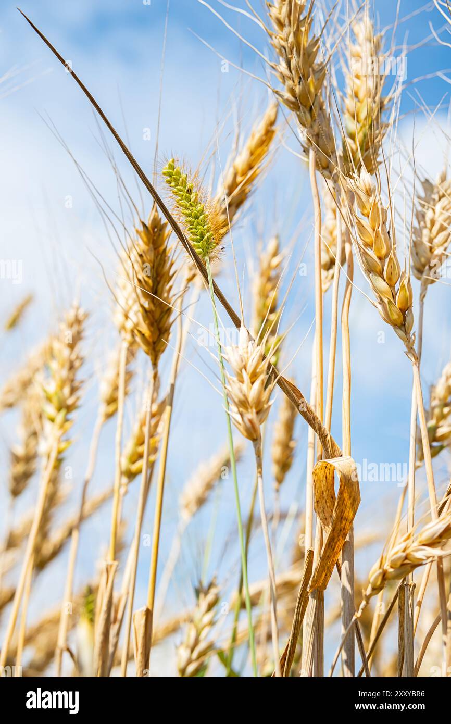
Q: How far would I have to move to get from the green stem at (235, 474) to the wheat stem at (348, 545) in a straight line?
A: roughly 0.077 m
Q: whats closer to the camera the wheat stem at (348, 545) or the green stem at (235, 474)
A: the green stem
